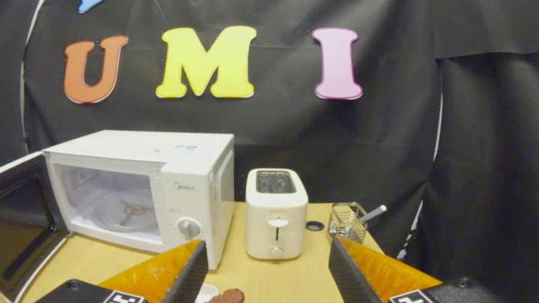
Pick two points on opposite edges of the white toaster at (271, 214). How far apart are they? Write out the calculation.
Physical span ≈ 12.3 cm
Edge pixels: (245, 214), (306, 214)
Span in the image = 306 - 245 = 61 px
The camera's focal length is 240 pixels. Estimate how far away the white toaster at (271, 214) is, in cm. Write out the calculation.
Depth = focal length · physical span / span in the image = 240 · 12.3 / 61 = 48.4 cm
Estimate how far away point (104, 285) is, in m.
0.073
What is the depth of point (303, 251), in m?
0.519
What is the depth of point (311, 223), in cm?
67.2
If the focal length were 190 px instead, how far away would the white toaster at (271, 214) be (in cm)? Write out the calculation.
Depth = focal length · physical span / span in the image = 190 · 12.3 / 61 = 38.3 cm
